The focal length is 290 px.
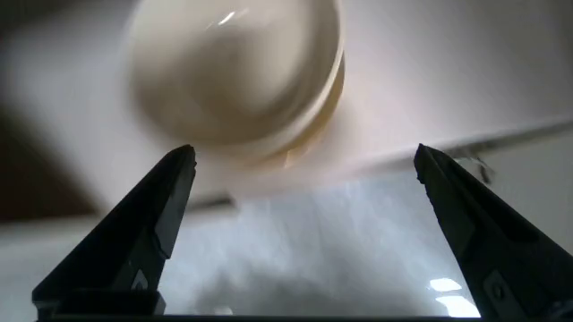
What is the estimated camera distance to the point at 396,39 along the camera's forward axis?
0.730ft

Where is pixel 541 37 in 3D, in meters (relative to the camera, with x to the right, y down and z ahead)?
(0.179, -0.086, 0.203)

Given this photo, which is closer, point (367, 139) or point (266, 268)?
point (367, 139)

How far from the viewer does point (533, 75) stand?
0.666 ft

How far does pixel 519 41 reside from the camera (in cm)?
20.6

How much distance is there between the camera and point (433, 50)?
0.714ft

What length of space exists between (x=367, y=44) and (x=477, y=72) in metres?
0.082

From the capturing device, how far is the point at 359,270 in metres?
0.626

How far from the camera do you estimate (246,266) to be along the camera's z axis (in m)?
0.678

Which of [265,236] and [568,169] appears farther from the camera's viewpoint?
[265,236]

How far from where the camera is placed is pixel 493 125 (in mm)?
208

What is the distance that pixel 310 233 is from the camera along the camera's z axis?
2.142 feet

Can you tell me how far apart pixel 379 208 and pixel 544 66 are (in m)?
0.457

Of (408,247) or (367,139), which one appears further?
(408,247)

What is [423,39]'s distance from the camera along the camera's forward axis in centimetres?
21.9

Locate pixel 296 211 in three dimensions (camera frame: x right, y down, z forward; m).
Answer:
(0.026, 0.116, 0.662)

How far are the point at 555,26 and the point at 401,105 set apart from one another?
11.3 centimetres

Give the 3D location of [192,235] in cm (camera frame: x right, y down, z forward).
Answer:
(-22.4, 18.3, 70.8)

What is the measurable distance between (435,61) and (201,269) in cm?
66.8

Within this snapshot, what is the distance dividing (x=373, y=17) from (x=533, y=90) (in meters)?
0.124

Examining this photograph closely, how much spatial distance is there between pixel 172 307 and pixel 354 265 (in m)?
0.461
